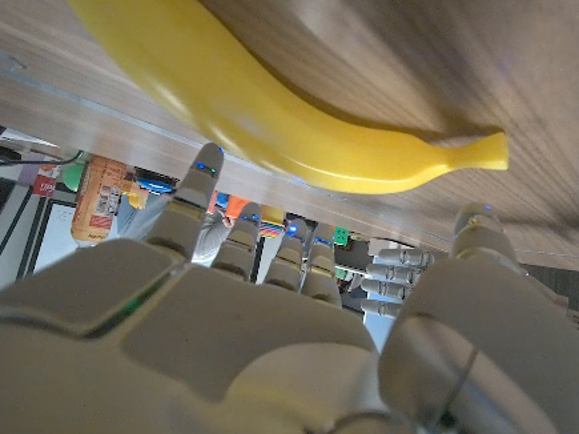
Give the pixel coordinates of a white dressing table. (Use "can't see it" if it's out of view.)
can't see it
